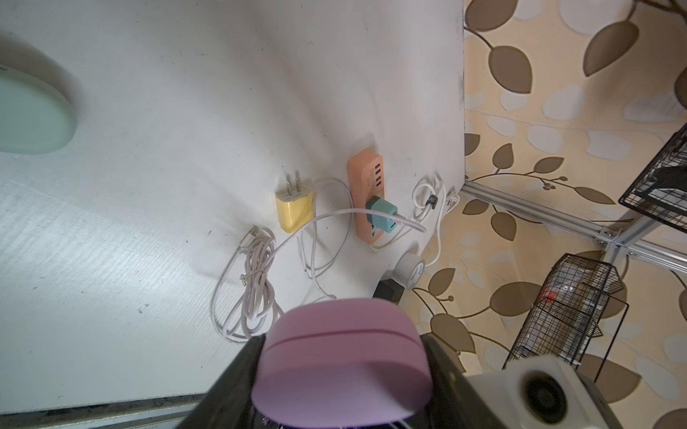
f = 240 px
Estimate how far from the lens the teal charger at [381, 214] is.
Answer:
13.7 in.
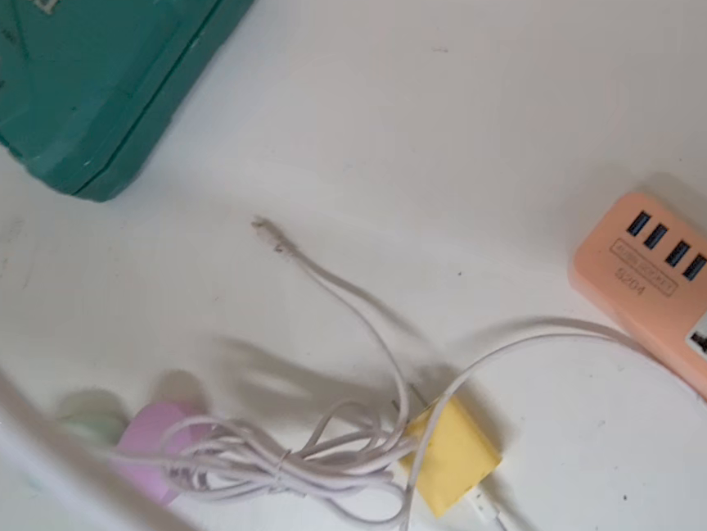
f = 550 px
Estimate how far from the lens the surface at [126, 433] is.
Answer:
13.5 in.
